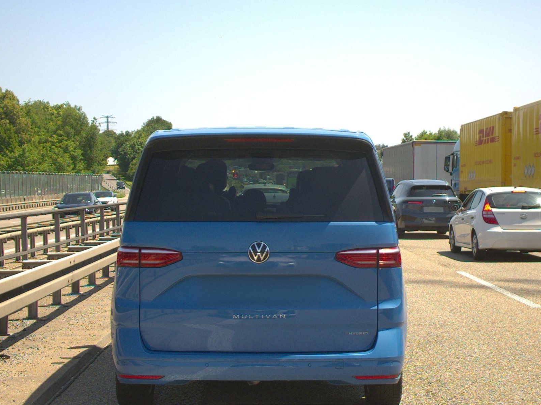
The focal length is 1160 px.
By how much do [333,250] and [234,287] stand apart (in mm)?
637

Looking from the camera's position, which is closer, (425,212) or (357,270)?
(357,270)

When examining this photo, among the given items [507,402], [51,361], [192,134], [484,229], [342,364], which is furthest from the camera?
[484,229]

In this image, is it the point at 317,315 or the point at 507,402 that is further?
the point at 507,402

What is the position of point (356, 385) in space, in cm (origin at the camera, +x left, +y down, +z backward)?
(-51, 109, -693)

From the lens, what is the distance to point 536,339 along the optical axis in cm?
1141

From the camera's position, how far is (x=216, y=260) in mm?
6942

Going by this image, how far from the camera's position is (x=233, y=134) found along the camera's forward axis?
7425mm

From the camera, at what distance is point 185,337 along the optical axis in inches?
276

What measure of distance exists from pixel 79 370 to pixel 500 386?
10.7ft

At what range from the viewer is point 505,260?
77.2 ft

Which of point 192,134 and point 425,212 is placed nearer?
point 192,134

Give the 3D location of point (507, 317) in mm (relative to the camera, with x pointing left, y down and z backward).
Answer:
(-2701, 1310, -13194)

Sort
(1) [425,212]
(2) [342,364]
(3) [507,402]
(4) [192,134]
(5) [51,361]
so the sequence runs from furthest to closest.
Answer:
(1) [425,212] → (5) [51,361] → (3) [507,402] → (4) [192,134] → (2) [342,364]

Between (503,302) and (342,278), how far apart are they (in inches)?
327

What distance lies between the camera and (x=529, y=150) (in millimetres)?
36408

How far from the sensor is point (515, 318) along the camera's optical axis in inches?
519

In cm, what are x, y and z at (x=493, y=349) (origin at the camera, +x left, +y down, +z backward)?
(-207, 136, -1074)

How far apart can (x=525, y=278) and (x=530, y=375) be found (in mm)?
10019

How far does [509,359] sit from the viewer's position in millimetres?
10159

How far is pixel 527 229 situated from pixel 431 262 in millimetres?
1996

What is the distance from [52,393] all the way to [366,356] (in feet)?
7.67

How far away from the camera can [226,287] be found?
7000mm
